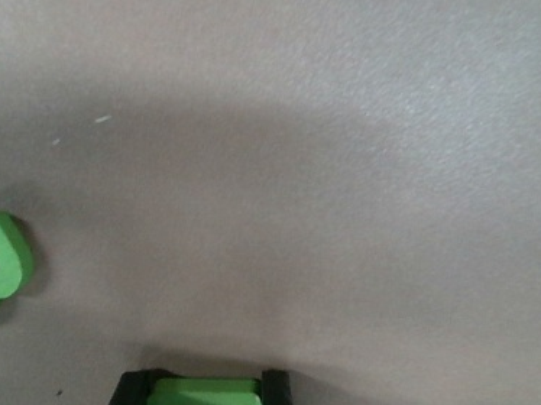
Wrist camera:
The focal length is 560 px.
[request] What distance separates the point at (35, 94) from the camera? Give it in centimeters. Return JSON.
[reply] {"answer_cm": 14.7}
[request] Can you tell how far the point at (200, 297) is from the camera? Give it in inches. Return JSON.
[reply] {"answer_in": 6.1}
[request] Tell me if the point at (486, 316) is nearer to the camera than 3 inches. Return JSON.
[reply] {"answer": false}
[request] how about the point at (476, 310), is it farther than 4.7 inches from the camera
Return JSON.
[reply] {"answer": true}
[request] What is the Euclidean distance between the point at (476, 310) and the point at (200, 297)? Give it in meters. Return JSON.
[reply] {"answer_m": 0.076}
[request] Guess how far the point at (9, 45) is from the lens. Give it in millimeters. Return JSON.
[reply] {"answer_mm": 145}
